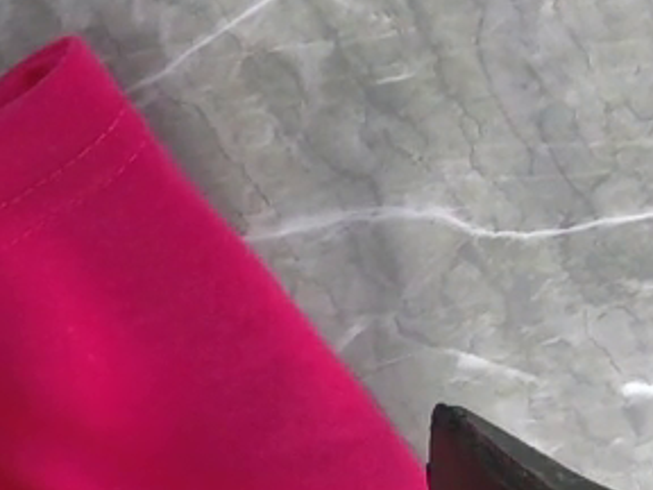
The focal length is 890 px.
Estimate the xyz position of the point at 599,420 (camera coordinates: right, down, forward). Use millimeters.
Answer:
(63, 41, 215)

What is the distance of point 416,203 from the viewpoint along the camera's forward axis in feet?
0.583

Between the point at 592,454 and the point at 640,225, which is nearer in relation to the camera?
the point at 640,225

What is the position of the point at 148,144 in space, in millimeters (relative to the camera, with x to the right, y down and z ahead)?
(-30, -17, 149)

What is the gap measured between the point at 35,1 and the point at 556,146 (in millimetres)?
101

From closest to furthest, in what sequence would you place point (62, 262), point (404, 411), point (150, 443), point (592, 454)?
point (62, 262), point (150, 443), point (404, 411), point (592, 454)

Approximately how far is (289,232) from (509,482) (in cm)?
7.5

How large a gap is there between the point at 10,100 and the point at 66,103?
1.0cm

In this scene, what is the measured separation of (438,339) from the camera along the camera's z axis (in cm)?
19.3

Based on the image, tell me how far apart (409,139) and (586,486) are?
0.081m

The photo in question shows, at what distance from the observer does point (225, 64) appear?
0.513 feet

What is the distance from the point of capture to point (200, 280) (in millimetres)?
163

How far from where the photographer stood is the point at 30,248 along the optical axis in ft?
0.493

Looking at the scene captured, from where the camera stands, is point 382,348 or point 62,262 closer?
point 62,262

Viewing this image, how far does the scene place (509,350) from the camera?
19.9 cm

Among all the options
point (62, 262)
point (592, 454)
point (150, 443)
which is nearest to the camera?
point (62, 262)

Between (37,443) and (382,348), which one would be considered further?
(382,348)

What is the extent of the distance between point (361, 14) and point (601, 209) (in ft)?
0.220

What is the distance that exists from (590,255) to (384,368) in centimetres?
4.9

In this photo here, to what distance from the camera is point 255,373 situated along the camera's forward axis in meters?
0.175

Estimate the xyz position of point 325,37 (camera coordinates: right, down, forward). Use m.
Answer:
(-0.001, -0.036, 0.159)

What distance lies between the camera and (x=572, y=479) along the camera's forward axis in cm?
11.0

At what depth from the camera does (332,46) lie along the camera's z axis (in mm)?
160
